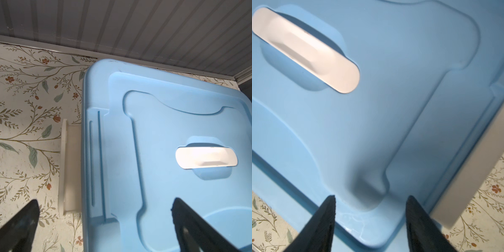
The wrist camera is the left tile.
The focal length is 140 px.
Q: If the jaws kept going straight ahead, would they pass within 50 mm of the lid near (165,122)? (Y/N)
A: N
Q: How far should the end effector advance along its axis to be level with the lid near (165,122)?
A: ~102 mm
